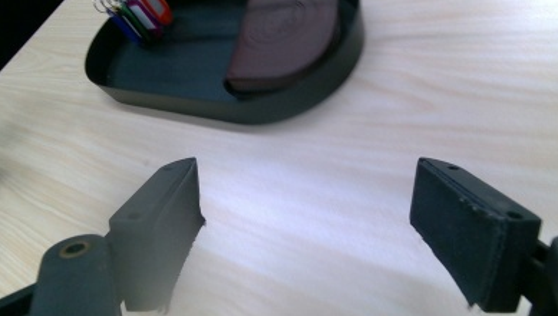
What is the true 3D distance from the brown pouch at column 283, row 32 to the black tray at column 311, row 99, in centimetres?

Approximately 5.8 centimetres.

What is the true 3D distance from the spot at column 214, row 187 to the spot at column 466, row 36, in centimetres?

Approximately 20.3 centimetres.

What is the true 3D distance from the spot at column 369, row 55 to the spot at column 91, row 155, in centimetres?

Approximately 26.2 centimetres.

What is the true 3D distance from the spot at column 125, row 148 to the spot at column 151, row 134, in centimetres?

Approximately 2.8 centimetres.

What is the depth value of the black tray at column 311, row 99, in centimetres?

Approximately 22.0 centimetres.

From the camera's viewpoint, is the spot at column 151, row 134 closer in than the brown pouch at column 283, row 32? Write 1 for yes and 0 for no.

0

